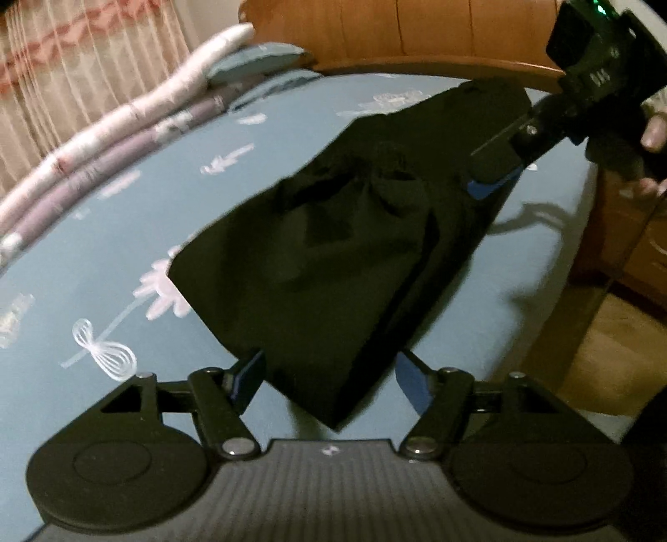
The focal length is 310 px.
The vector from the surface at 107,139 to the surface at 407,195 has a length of 1.068 meters.
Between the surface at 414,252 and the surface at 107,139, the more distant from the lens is the surface at 107,139.
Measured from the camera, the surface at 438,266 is 0.192 meters away.
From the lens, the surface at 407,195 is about 0.212 meters away.
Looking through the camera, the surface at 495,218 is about 0.265 meters away.
